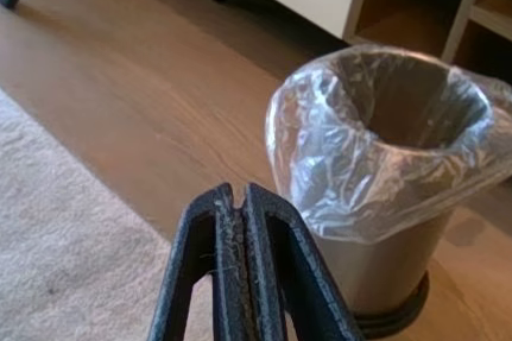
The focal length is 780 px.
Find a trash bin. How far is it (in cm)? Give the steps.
Position in the image: (364, 174)
Edges: (287, 79), (448, 218)
Span in pixels = √((448 - 287)² + (218 - 79)²) = 213 px
True span ≈ 23.6 cm
Depth = focal length · true span / span in pixels = 780 · 23.6 / 213 = 86.4 cm
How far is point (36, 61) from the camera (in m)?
1.398
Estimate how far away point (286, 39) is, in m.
1.517
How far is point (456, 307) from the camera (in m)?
1.067
